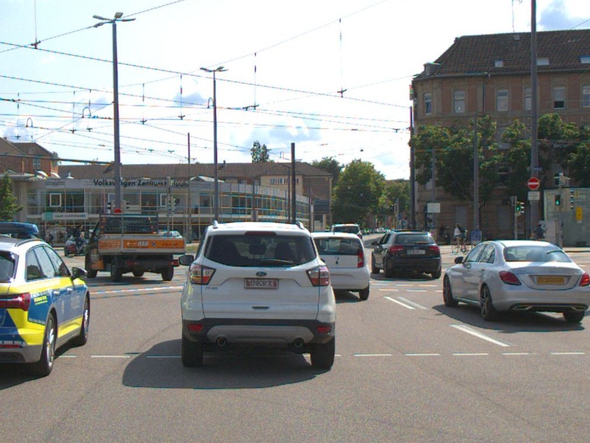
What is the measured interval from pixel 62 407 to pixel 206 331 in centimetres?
225

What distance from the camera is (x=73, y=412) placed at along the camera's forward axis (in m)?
7.84

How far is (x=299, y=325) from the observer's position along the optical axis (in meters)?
10.1

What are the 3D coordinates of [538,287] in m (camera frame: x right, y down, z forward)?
(4.20, 1.09, 16.63)

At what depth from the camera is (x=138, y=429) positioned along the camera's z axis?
7.26 m

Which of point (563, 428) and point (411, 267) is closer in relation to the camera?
point (563, 428)

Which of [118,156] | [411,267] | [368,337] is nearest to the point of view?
[368,337]

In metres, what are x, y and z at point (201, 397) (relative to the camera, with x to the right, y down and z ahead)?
(-0.89, 1.60, 8.87)

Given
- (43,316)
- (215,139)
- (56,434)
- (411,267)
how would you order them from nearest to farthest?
1. (56,434)
2. (43,316)
3. (411,267)
4. (215,139)

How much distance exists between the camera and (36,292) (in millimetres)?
9403

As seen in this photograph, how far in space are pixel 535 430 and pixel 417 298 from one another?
14.5 meters

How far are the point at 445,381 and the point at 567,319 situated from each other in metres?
8.53

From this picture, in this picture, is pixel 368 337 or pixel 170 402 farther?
pixel 368 337

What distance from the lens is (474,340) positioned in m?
14.4

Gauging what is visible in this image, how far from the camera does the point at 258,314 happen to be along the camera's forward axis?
33.0 feet

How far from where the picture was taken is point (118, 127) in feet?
183

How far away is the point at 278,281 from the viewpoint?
10191mm

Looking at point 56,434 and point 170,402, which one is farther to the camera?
point 170,402

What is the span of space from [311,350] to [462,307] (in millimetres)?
9856

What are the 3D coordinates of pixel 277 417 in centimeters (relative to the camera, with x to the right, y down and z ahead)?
(-15, 159, 795)

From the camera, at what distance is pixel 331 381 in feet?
32.8

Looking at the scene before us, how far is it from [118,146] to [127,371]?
4656cm

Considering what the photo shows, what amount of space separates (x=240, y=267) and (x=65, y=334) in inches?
97.2
